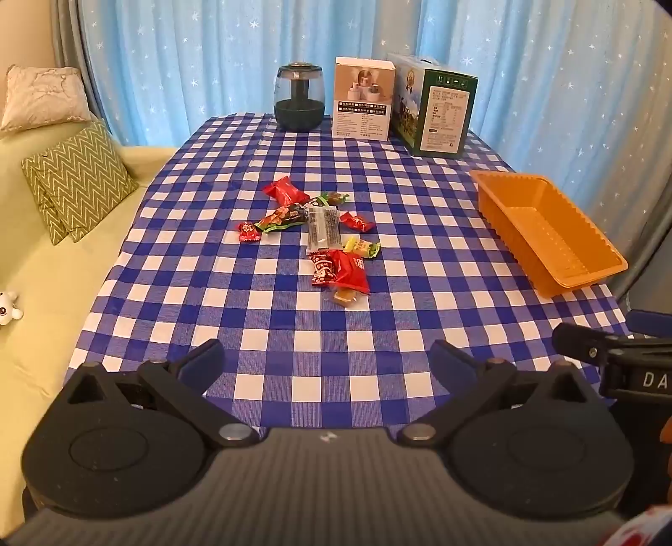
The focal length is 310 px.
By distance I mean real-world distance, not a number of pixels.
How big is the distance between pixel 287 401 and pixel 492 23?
1000 millimetres

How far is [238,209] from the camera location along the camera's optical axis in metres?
0.482

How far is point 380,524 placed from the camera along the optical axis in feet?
0.120

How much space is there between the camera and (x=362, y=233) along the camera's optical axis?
0.455 meters

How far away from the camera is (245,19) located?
2.499 ft

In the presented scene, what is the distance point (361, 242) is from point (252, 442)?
37.8 cm

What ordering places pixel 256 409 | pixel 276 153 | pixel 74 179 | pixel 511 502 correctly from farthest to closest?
1. pixel 74 179
2. pixel 276 153
3. pixel 256 409
4. pixel 511 502

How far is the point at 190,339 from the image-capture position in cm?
31.4

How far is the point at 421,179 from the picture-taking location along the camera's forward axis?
1.867ft

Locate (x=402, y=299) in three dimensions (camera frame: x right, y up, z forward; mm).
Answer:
(91, -41, 371)

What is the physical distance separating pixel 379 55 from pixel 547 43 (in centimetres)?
54.2

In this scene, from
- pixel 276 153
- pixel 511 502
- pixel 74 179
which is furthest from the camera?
pixel 74 179

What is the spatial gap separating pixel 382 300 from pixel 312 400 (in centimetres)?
14.8

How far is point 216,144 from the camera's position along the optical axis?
2.161 ft

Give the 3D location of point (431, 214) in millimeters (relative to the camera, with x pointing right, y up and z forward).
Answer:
(173, 85, 498)

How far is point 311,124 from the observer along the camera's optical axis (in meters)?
0.711

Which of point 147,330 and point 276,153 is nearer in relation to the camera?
point 147,330

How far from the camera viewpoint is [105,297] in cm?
33.9

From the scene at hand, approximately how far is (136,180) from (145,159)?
0.124 meters

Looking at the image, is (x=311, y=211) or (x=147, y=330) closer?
(x=147, y=330)

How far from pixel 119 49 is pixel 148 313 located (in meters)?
1.293

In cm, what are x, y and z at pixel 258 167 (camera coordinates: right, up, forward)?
(-13.3, 18.8, 57.4)

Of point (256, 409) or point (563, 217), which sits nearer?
point (256, 409)
